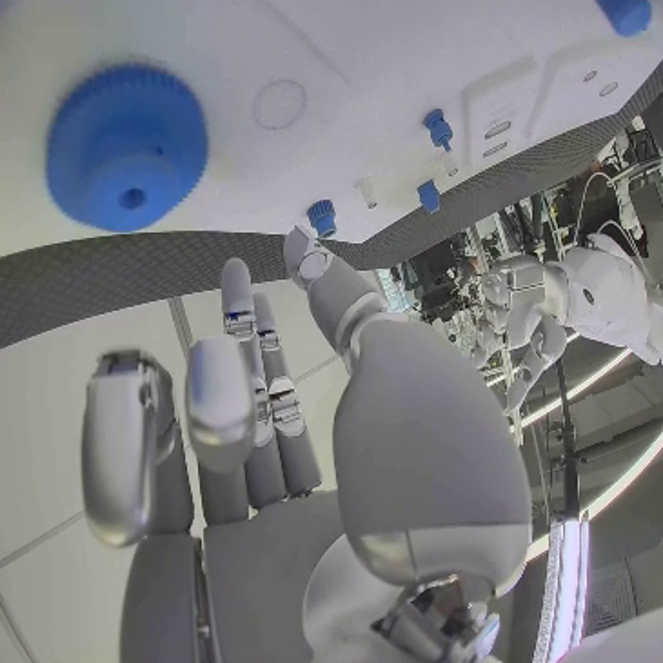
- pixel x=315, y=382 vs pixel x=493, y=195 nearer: pixel x=493, y=195
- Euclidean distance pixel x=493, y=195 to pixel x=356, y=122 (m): 0.39
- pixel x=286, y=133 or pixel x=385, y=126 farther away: pixel x=385, y=126
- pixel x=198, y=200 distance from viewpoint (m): 0.12
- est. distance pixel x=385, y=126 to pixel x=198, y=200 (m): 0.12
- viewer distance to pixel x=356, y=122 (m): 0.12
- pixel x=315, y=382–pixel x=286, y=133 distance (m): 1.26
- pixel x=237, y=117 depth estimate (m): 0.08
